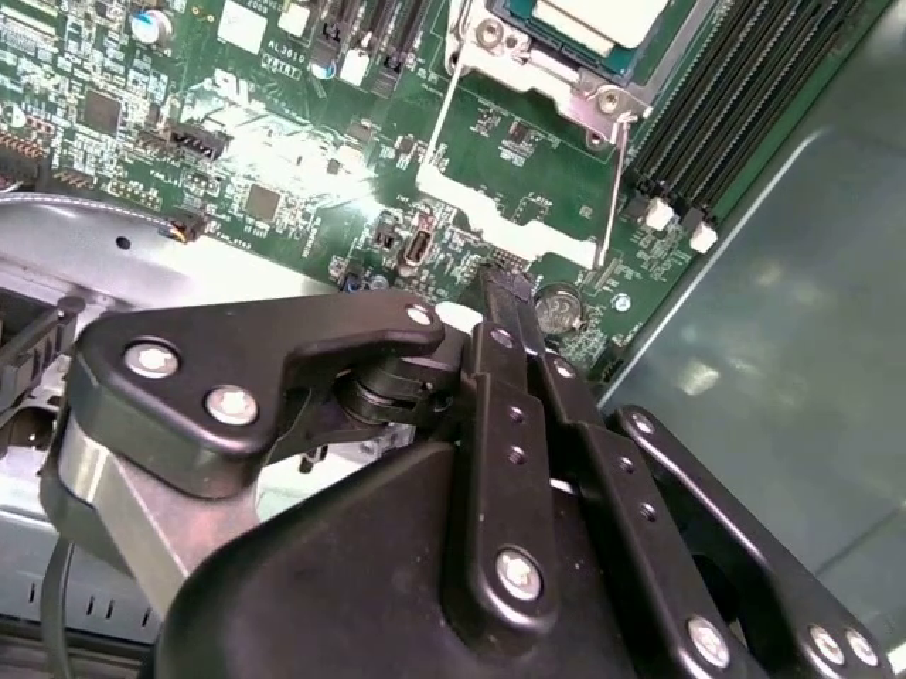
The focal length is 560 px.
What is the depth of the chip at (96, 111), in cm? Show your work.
Physical size ≈ 1.2 cm
Opposite edges: (82, 108), (119, 117)
Size in the image = √((119 − 82)² + (117 − 108)²) = 38 px
Depth = focal length × physical size / size in the image = 560 × 1.2 / 38 = 17.7 cm
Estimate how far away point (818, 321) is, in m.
0.165
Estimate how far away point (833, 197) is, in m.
0.177
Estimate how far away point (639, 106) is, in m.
0.192
